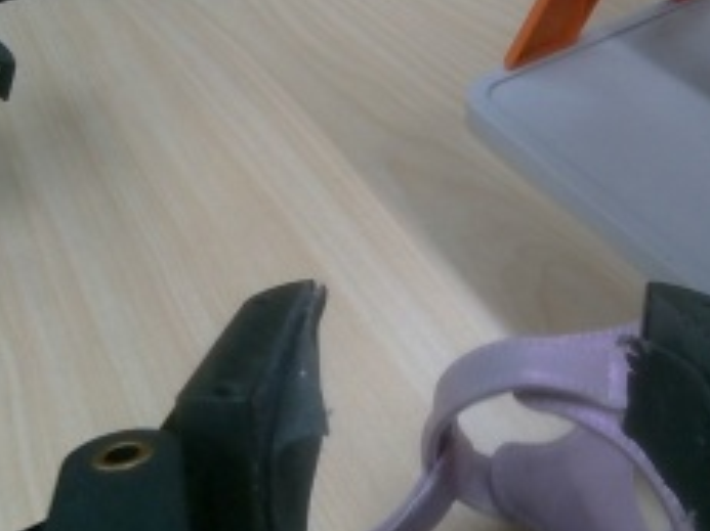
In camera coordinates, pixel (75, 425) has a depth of 220 mm.
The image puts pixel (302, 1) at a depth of 394 mm.
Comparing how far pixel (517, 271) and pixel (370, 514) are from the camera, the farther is pixel (517, 271).
